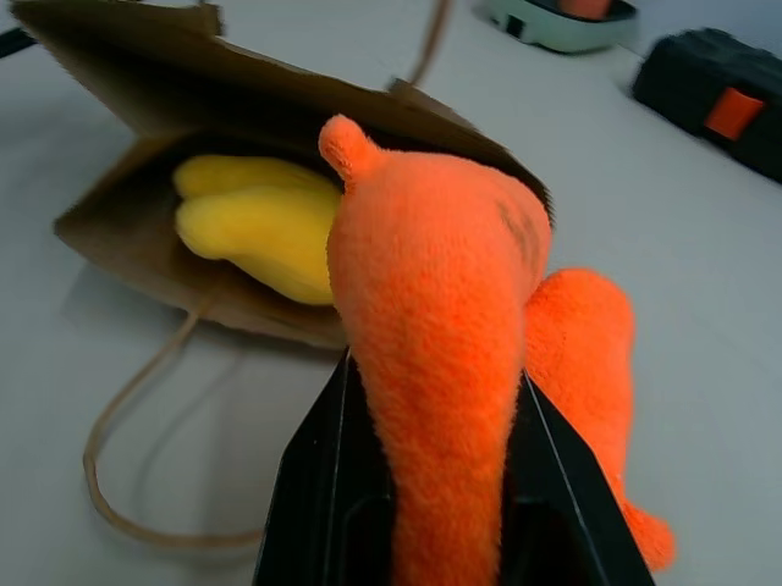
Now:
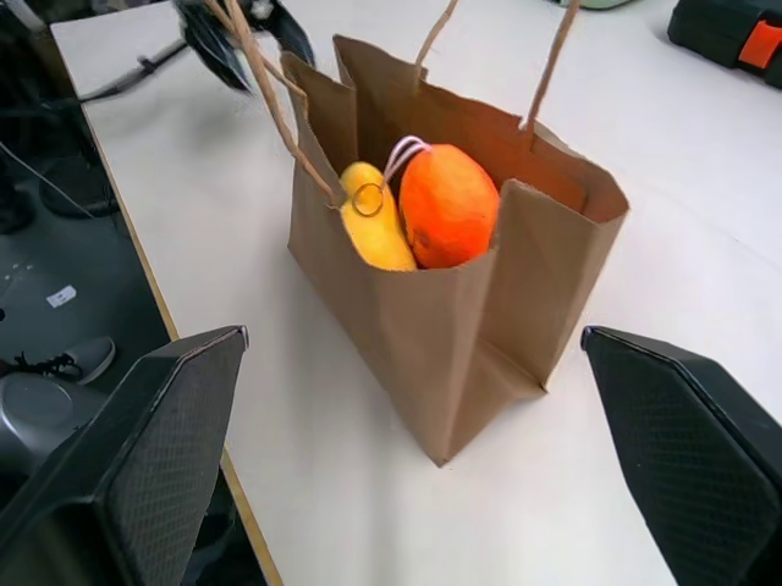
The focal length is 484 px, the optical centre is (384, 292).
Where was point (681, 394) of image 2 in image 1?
on the gripper
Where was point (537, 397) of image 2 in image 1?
hidden
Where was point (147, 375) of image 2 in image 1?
on the gripper
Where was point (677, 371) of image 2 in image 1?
on the gripper
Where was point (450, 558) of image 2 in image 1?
out of view
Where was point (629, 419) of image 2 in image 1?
on the gripper
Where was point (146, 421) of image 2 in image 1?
on the gripper
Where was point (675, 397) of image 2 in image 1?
on the gripper
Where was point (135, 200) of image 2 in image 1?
out of view
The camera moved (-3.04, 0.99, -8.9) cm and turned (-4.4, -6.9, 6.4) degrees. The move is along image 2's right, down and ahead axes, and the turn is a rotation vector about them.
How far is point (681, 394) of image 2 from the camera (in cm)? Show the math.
Same point in image 1: it moves with the camera, so can't triangulate
Estimated depth ~ 7.0 cm
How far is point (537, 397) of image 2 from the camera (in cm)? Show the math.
Same point in image 1: hidden, so can't triangulate
Estimated depth ~ 26.5 cm
